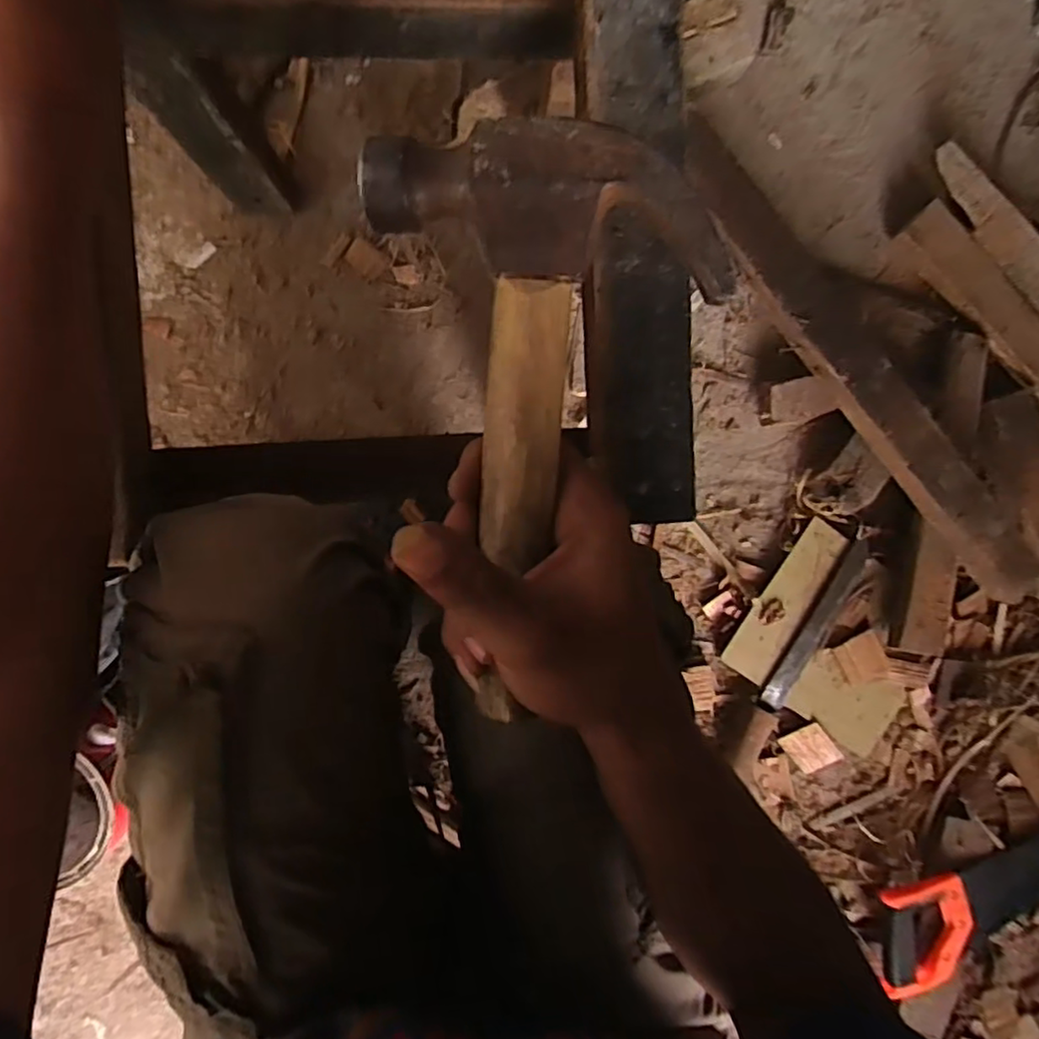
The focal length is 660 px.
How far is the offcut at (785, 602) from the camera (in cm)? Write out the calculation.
Opposite edges: (829, 525), (737, 674)
Physical size across the line of sight ≈ 20.7 cm
Size in the image = √((829 − 737)² + (674 − 525)²) = 175 px
Depth = focal length × physical size / size in the image = 660 × 20.7 / 175 = 78.1 cm
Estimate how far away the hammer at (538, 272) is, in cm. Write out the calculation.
Opposite edges: (371, 138), (524, 573)
Physical size across the line of sight ≈ 16.3 cm
Size in the image = √((524 − 371)² + (573 − 138)²) = 461 px
Depth = focal length × physical size / size in the image = 660 × 16.3 / 461 = 23.3 cm
